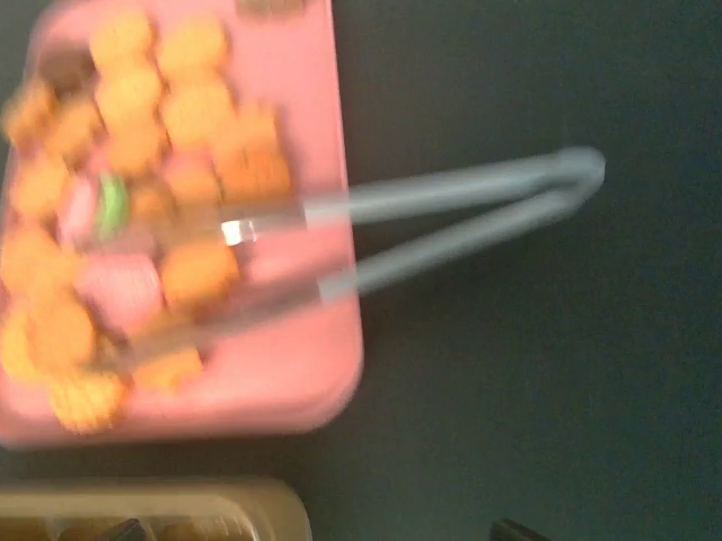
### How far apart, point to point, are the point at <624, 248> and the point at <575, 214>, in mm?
I'd say 25 mm.

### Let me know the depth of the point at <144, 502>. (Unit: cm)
It's about 16.9 cm away.

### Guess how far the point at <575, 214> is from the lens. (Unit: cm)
Estimated at 23.3 cm.

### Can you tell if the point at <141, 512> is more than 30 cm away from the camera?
no

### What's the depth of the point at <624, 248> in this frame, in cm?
About 22.4 cm from the camera.

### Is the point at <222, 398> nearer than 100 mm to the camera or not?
no

